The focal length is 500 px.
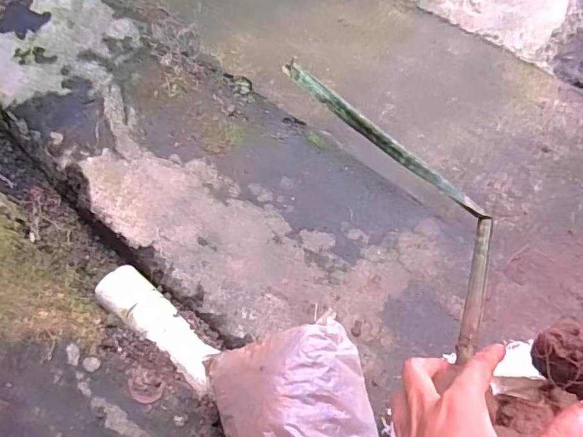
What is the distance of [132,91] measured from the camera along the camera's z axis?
1118 millimetres

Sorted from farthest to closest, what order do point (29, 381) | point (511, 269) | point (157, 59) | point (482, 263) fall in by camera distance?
1. point (157, 59)
2. point (511, 269)
3. point (29, 381)
4. point (482, 263)

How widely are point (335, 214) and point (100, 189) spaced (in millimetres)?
468

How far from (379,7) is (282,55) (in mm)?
339

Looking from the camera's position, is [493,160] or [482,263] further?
[493,160]

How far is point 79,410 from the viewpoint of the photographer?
2.481 feet

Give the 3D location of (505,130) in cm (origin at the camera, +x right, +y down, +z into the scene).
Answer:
(47.1, -19.4, 110.2)

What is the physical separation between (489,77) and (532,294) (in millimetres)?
570

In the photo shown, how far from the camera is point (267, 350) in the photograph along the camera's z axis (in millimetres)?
692

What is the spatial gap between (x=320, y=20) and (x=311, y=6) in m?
0.065

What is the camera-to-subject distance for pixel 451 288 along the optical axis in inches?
34.55

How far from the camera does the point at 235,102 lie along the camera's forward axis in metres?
1.115

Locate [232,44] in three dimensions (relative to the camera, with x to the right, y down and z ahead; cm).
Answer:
(-14.5, -42.7, 122.1)

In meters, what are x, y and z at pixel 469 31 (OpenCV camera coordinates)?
(0.460, -0.485, 1.300)

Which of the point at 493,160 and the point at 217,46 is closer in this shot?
the point at 493,160

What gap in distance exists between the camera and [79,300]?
0.928m

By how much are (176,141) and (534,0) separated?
105.6cm

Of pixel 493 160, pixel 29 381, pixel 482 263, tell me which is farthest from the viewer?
pixel 493 160

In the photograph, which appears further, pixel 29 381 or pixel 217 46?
pixel 217 46

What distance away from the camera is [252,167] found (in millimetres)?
1013

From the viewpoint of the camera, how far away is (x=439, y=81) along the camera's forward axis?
117.4 cm

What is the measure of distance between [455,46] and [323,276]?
0.740 m

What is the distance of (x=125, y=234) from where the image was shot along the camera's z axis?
3.045ft
